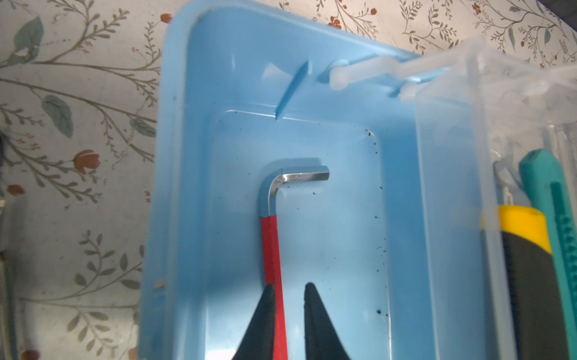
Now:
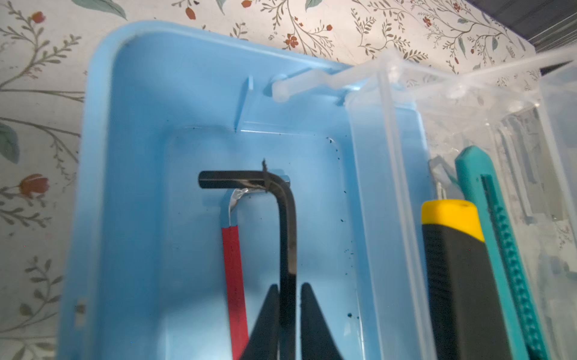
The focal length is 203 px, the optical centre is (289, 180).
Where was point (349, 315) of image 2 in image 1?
[378, 312]
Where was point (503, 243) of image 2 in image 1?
[567, 256]
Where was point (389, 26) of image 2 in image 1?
[436, 12]
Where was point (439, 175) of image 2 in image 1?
[505, 178]
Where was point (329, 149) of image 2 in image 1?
[367, 142]
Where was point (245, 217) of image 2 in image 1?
[283, 207]
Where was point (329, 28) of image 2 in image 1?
[373, 12]
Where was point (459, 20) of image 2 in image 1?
[511, 8]
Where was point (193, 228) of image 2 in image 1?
[233, 214]
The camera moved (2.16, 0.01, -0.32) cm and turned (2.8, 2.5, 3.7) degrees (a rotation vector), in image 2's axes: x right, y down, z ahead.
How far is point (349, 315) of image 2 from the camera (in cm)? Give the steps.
In image 1: (378, 312)
Lens distortion: small, but non-square pixels can throw off triangulation
Depth: about 15.7 cm
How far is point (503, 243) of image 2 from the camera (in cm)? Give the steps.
In image 1: (567, 256)
Lens distortion: small
With the camera's turn undone = (567, 256) rotated by (-2.8, -2.5, -3.7) degrees = (552, 246)
Shift in x = 552 - 503 = 49 px
Pixels from centre = 552 - 289 = 263 px
Depth = (focal length * move right - pixels from centre * move ahead) / shift = (203 * 2.16 - 263 * (-0.32)) / 49 = (438.48 - (-84.16)) / 49 = 522.64 / 49 = 10.7 cm
